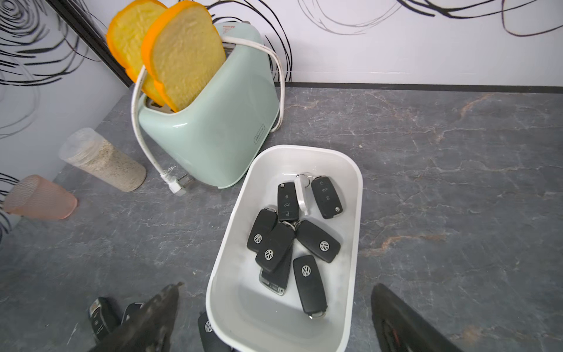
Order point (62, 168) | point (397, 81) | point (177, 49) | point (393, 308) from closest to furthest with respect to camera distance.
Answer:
point (393, 308)
point (177, 49)
point (397, 81)
point (62, 168)

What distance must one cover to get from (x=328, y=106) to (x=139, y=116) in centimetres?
34.0

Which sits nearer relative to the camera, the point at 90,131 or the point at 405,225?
the point at 405,225

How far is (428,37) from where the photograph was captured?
14.10 inches

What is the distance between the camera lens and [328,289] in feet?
0.869

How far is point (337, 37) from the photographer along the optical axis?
40.6cm

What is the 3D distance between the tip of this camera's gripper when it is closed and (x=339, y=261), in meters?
0.211

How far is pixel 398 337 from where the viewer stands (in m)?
0.077

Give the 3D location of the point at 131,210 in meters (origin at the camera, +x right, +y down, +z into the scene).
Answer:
(-0.295, 0.068, 0.403)

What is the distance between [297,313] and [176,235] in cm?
23.9

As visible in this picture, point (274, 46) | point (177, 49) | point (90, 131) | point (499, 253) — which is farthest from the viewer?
point (274, 46)

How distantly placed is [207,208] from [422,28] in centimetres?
49.4

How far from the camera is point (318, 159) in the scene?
1.023ft

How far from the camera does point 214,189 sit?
0.385 m

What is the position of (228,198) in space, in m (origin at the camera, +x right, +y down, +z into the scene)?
(-0.088, 0.040, 0.369)

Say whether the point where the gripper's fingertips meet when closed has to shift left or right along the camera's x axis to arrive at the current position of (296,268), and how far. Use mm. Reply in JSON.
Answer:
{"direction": "right", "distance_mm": 28}

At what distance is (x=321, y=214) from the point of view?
315mm

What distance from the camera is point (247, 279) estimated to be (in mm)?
292

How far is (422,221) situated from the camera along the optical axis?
0.923 ft

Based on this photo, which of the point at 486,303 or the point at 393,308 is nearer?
the point at 393,308

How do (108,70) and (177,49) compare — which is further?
(108,70)

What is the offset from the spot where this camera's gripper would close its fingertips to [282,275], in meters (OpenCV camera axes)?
(0.009, 0.079, 0.179)

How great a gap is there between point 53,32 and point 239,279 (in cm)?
75.9

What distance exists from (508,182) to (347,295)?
29.1 centimetres

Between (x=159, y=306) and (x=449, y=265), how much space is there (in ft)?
1.069

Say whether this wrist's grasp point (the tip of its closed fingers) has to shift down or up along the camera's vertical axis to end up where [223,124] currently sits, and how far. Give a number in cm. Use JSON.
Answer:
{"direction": "up", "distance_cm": 11.8}

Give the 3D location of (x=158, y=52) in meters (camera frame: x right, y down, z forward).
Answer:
(-0.119, -0.116, 0.200)
